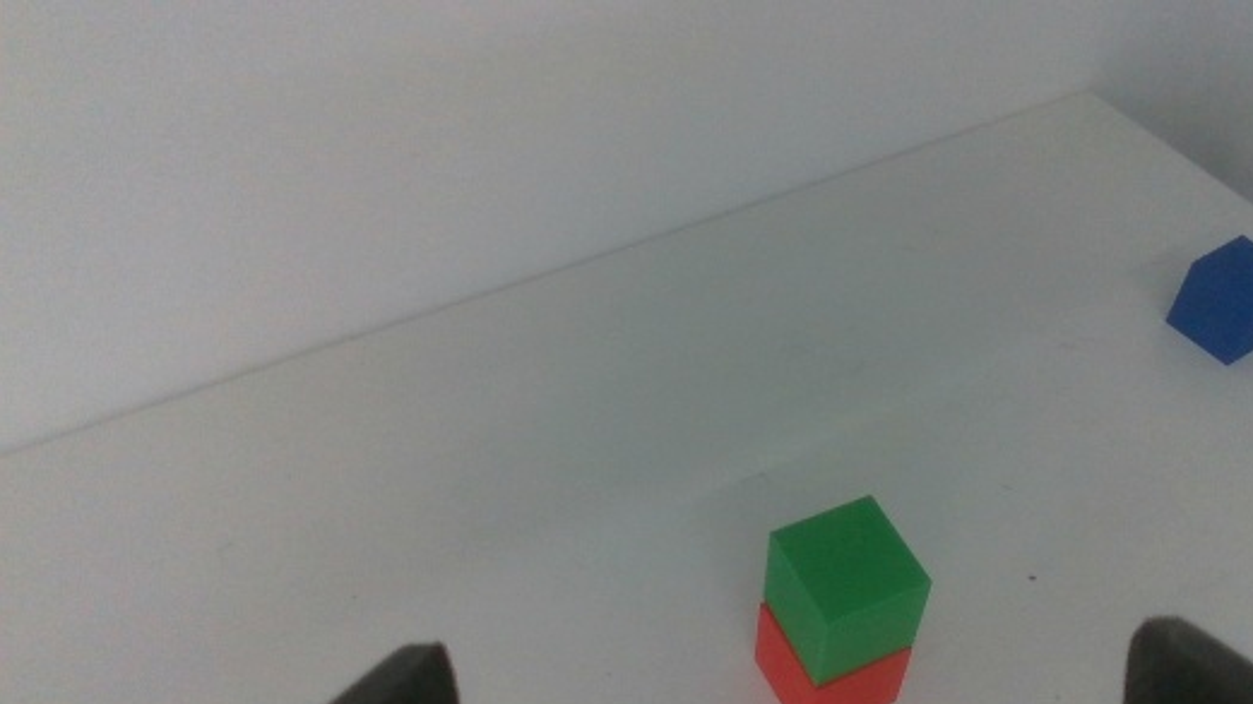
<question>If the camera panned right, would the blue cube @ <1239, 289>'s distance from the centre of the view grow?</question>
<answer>no</answer>
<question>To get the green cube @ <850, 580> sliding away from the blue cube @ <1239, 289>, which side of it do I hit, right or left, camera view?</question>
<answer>right</answer>
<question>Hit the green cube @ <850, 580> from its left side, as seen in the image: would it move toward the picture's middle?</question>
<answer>no</answer>
